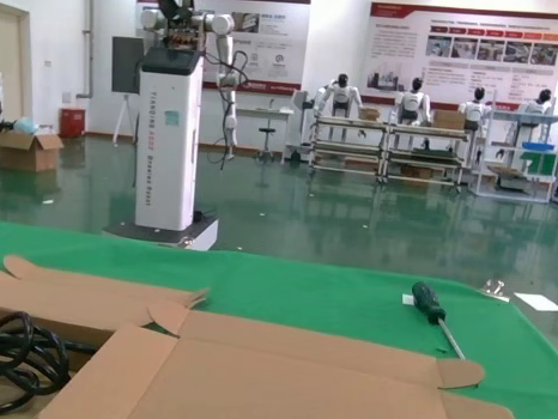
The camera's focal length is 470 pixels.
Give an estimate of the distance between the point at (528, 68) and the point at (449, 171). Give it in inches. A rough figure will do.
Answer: 64 in
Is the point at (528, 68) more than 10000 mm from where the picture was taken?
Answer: no
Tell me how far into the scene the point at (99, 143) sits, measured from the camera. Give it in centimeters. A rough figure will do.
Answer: 709 cm
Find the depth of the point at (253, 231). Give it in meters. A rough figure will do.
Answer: 3.72 m
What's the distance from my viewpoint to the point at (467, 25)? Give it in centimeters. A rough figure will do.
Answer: 633 cm
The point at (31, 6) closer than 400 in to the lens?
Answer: yes
